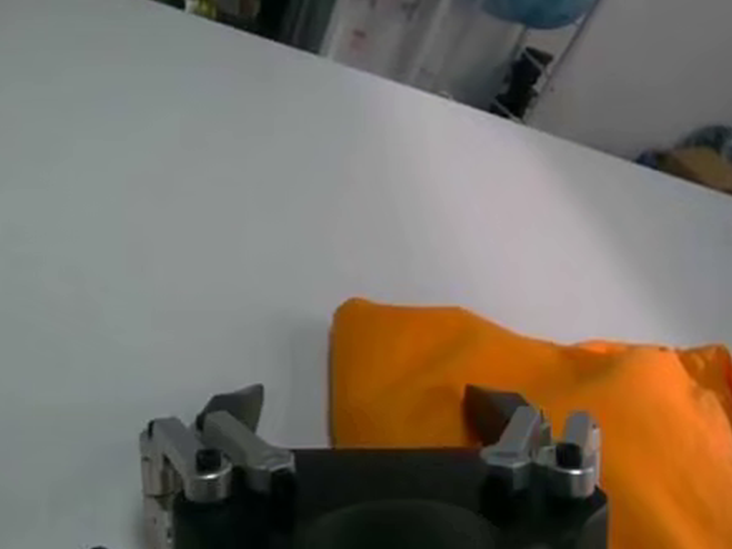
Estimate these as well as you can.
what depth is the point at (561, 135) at About 2.22 m
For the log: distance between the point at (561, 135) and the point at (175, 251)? About 2.20 m
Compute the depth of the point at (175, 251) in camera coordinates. About 0.27 m
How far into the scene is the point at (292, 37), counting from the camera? About 1.64 m
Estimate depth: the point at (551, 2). About 1.43 m
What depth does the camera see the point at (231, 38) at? About 0.51 m
